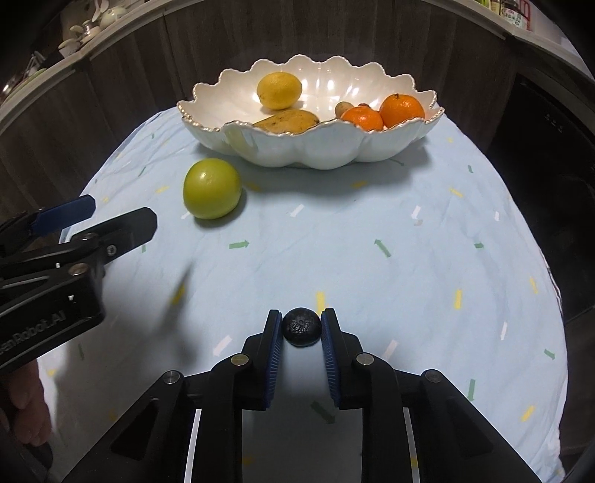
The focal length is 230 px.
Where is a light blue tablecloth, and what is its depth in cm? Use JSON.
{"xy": [372, 223], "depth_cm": 16.6}
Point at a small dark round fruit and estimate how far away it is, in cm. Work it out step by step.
Pixel: (301, 327)
Edges: (301, 307), (301, 347)
Size in the image = 347 - 307 = 40 px
True size: about 2.1 cm
Distance from the camera = focal length * true size / size in the image = 230 * 2.1 / 40 = 12.1 cm
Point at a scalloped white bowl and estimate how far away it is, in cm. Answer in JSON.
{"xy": [316, 149], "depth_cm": 14.2}
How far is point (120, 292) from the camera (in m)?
0.138
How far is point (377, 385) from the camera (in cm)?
6.0
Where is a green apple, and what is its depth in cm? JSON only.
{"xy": [211, 188], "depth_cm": 14.6}
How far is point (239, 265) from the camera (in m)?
0.152
